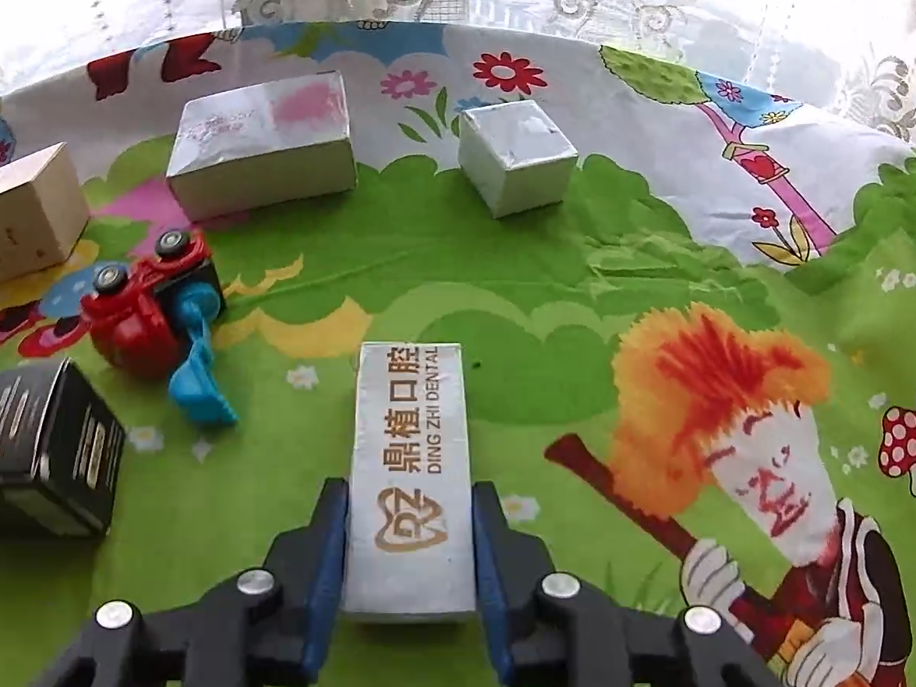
camera range to the black box near (20, 451) (m): 0.090
camera range to the cream tray-like box near (410, 522) (m): 0.109
the cream tray-like box near (410, 522) grasp width (m): 0.029
